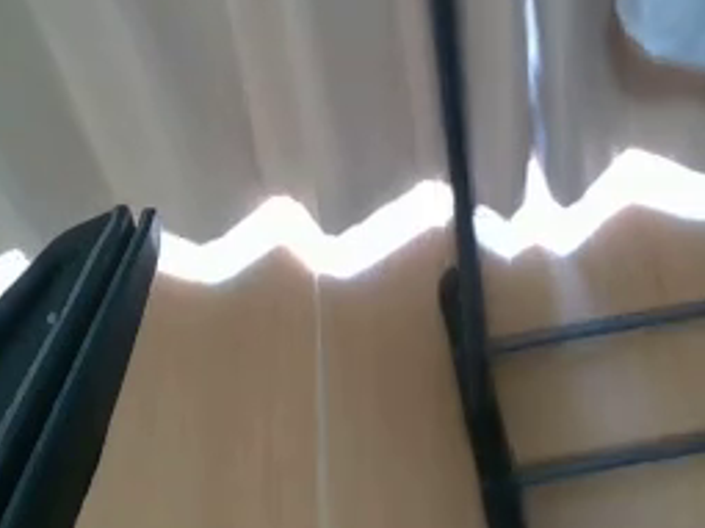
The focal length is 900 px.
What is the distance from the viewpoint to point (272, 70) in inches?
35.49

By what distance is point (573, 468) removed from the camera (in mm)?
820

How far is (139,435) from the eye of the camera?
958 millimetres

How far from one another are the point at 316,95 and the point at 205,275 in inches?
11.06

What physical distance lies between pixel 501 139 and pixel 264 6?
11.31 inches

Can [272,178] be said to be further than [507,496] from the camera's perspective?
Yes

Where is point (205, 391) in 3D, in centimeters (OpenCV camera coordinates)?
(-15.6, 13.4, 97.1)

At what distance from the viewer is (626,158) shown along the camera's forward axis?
1015mm

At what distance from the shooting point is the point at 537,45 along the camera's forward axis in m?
0.87

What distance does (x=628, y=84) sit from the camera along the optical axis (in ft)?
3.06

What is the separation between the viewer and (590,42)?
875 millimetres

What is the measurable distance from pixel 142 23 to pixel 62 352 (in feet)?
2.58

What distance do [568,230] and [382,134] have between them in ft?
0.79

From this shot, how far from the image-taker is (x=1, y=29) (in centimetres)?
87.8

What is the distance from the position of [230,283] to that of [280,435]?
0.21m

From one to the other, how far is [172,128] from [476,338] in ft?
1.30

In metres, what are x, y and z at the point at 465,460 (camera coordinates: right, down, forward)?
(0.108, 0.188, 0.861)

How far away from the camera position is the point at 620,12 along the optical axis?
80.3 cm

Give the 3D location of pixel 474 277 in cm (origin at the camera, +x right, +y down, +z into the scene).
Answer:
(9.7, 1.0, 71.6)
